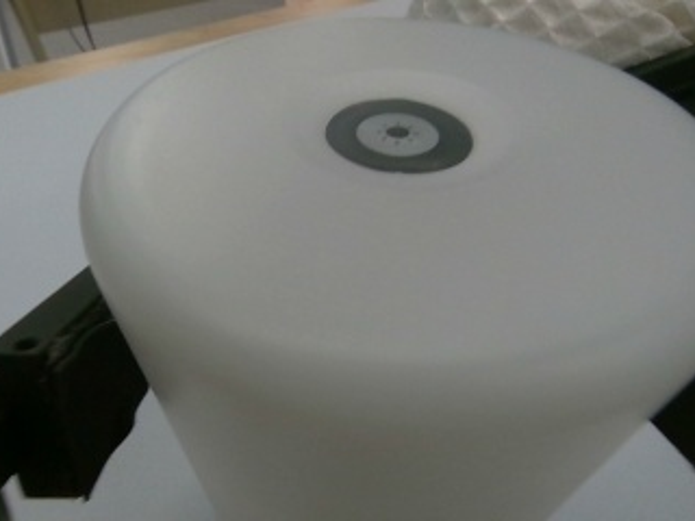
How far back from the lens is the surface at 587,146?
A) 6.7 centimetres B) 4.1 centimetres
A
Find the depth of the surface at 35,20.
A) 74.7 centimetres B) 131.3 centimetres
B
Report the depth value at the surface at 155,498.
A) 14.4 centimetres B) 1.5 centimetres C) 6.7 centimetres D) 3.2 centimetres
A
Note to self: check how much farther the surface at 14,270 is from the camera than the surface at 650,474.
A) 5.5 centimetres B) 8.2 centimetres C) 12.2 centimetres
A
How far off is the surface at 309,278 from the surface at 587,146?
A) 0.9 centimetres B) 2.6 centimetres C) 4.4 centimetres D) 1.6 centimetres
C
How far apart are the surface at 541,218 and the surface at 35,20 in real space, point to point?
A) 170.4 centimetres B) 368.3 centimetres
A
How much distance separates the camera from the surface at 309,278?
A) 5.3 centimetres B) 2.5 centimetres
A
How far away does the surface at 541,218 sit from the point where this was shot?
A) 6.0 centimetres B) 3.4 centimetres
A
